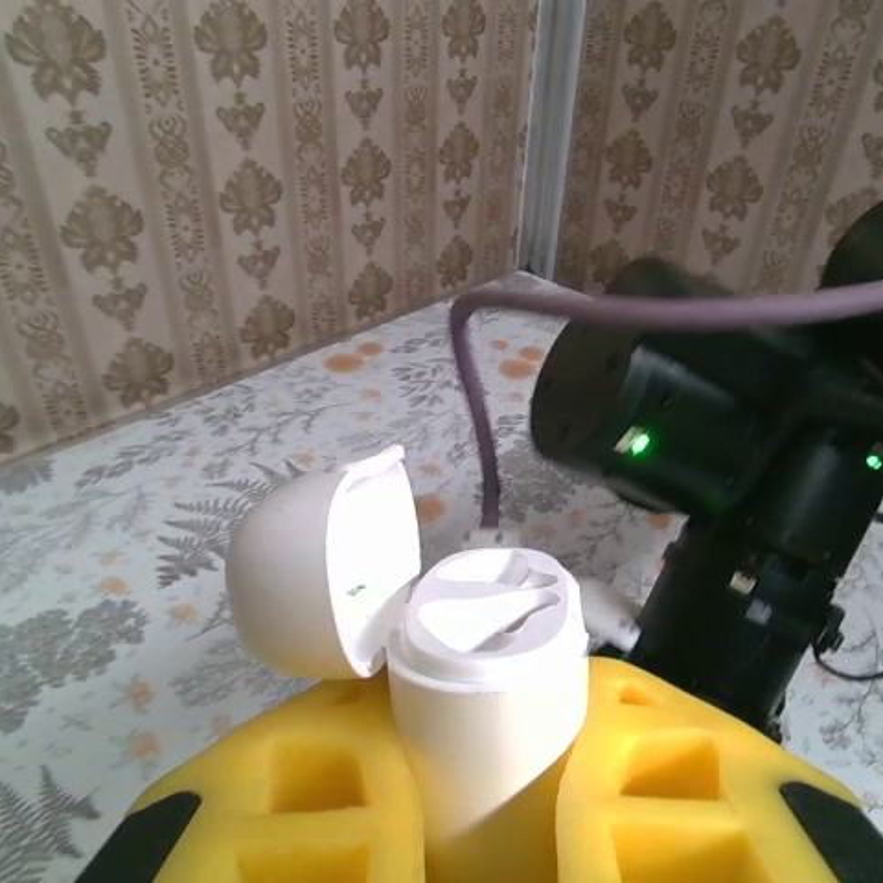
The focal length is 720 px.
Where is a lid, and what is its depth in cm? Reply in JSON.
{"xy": [324, 556], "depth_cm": 6.6}
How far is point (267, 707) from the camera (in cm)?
42.1
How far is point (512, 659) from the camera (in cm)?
6.6
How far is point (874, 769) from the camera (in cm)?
40.8
